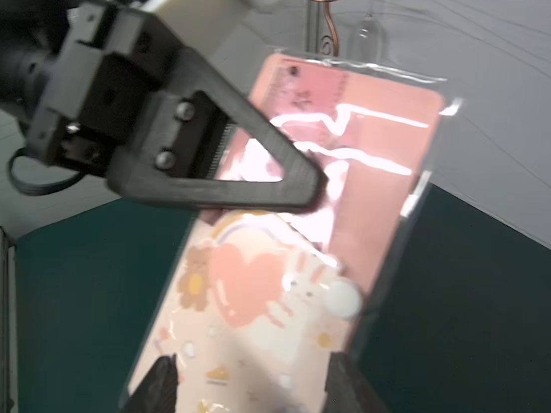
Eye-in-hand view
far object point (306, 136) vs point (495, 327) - point (495, 327)
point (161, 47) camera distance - 130 mm
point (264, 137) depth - 134 mm
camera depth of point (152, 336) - 149 mm
